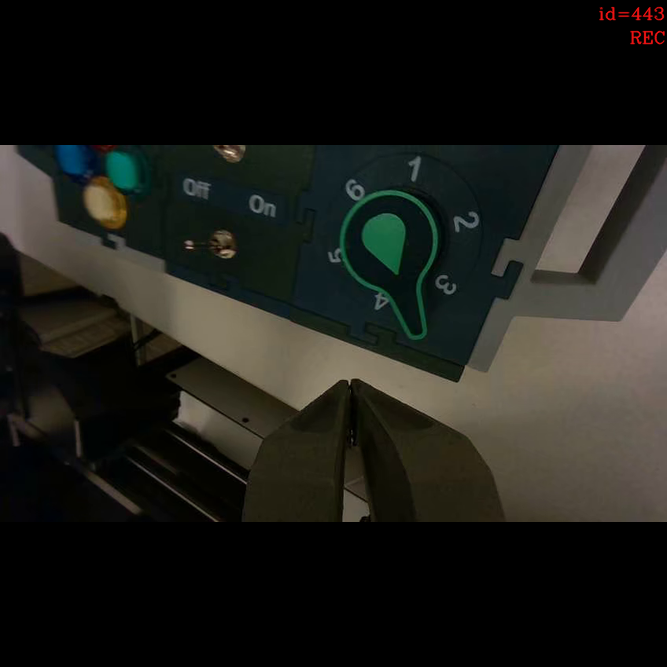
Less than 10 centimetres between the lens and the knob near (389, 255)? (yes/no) No.
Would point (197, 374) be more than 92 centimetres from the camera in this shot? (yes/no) No.
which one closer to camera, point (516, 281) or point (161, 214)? Point (516, 281).
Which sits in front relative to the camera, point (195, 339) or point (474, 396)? Point (474, 396).
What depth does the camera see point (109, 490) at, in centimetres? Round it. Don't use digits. Thirty-four centimetres.
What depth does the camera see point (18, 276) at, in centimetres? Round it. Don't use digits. Thirty centimetres.
